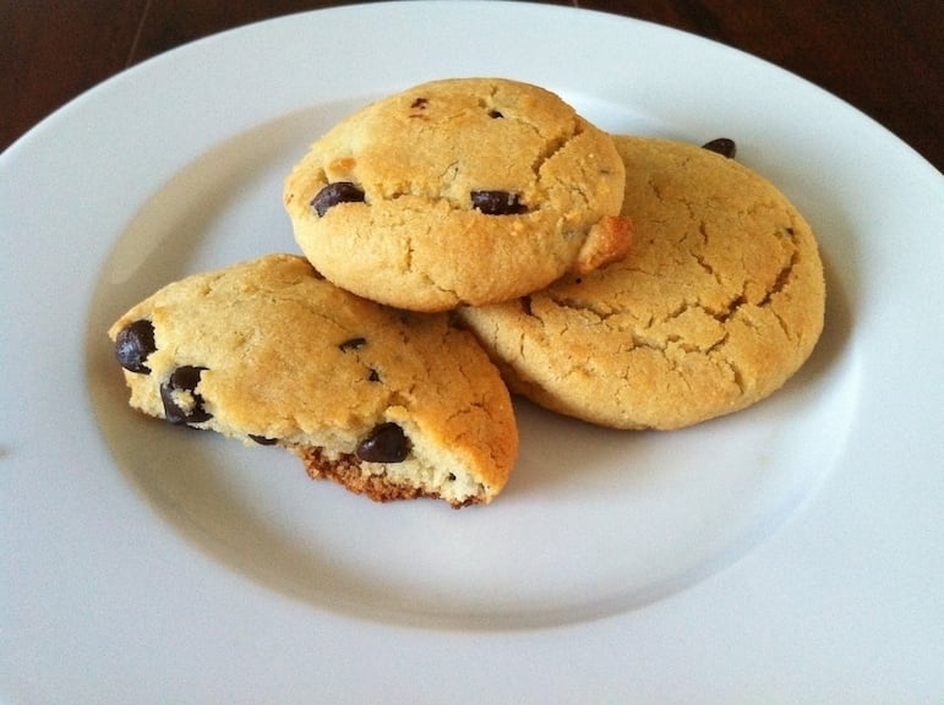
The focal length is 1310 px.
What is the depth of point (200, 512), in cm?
22.9
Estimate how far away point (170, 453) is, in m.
0.237
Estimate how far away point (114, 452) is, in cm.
23.2
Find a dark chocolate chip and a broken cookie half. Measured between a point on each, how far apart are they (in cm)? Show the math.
Dark chocolate chip: pixel (497, 203), depth ≈ 22.4 cm
Broken cookie half: pixel (322, 380), depth ≈ 22.4 cm
Difference in the image plane ≈ 4.3 cm
Depth difference = 22.4 - 22.4 = 0.0 cm
Straight-line distance = sqrt(difference in the image plane^2 + depth difference^2) = sqrt(4.3^2 + 0.0^2) = 4.3 cm
